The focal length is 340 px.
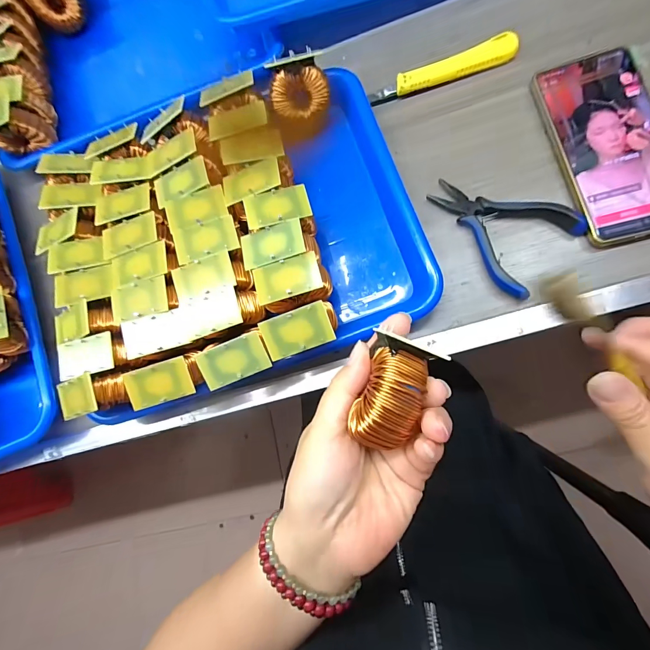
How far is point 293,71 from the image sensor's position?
11.29 inches

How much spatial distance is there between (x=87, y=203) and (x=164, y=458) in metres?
1.396

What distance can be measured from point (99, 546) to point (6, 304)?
4.679 feet

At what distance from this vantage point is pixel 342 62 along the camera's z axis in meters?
0.343

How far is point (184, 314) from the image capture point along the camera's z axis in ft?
0.874

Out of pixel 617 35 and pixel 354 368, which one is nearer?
pixel 354 368

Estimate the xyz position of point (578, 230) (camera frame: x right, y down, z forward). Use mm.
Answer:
(204, -76, 270)

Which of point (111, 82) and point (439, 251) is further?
point (111, 82)

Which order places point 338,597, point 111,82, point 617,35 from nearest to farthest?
1. point 338,597
2. point 617,35
3. point 111,82

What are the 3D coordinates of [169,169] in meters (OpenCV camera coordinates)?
(-0.133, -0.133, 0.288)

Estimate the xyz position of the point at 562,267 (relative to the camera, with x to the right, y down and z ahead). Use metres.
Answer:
(0.193, -0.047, 0.274)

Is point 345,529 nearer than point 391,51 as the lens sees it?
Yes

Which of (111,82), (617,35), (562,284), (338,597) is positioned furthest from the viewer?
(111,82)

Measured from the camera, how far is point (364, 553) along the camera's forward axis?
165mm

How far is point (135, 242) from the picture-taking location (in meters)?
0.281

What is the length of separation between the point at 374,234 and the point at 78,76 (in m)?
0.414

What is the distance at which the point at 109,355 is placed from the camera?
0.270 m

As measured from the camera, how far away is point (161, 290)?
0.889 feet

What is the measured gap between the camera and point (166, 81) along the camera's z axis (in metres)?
0.378

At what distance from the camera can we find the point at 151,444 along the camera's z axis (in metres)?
1.380

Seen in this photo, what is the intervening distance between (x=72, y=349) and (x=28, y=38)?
370 mm

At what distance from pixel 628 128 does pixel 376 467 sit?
13.17 inches
